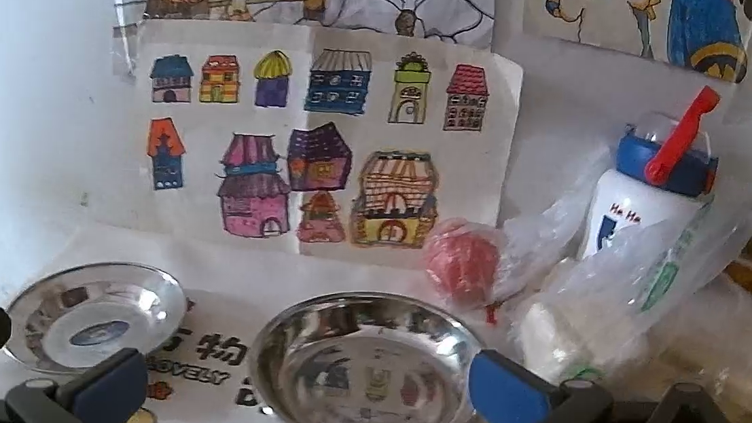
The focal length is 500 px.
### What's the minimum gripper opening that fits around the house drawing seen at [337, 74], in millimetres? Just the number.
55

### Is the steel bowl seen at [368, 375] farther from the camera than the house drawing seen at [337, 74], or is it the other way around?
house drawing

### Find the distance between the steel bowl seen at [368, 375] and the house drawing seen at [337, 74]. [millimetres] Just the number.
271

